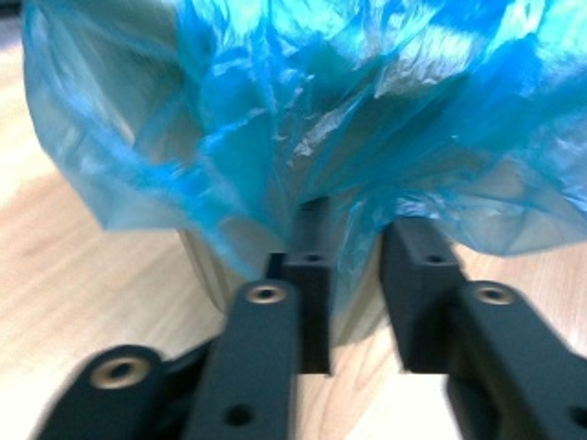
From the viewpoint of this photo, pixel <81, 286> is 0.260 metres away.
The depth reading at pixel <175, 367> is 0.063 metres.
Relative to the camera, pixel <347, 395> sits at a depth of 0.223 metres.
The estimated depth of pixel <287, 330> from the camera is 0.063 metres.
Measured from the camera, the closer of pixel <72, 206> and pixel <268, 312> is pixel <268, 312>.
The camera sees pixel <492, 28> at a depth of 0.080 metres.
